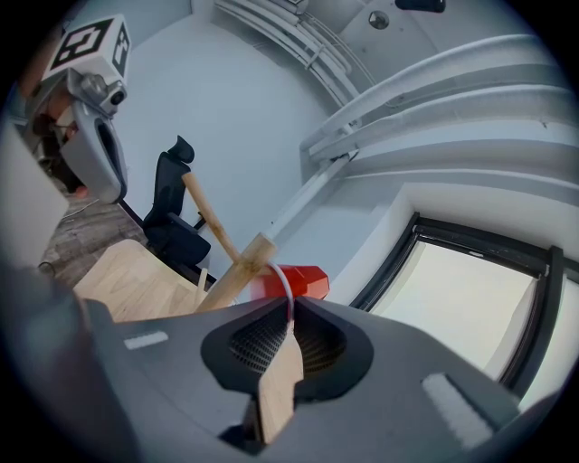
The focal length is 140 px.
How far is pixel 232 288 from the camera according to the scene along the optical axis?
10.6 cm

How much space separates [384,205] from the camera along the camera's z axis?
69.4 centimetres

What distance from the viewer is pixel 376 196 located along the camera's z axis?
31.71 inches

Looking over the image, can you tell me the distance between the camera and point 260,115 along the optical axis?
132.3 centimetres

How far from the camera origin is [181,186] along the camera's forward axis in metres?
1.085

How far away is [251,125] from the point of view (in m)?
1.322

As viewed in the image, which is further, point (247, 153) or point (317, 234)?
point (247, 153)

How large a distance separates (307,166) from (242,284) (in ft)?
5.765

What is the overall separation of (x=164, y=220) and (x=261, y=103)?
65.42 inches

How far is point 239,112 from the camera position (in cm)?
124.1

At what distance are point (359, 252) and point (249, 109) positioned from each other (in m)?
1.850

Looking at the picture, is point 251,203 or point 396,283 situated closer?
point 396,283

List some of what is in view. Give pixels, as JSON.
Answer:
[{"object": "red cup", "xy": [297, 281]}, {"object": "mug tree", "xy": [225, 271]}]

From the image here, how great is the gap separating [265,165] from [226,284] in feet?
5.207

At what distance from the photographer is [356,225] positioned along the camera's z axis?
0.768 metres

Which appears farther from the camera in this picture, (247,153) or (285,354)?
(247,153)

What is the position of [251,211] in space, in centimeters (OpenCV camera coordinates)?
(-44.5, -20.7, 150.6)

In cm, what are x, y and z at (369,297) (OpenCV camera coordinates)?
(45.0, 39.0, 67.8)
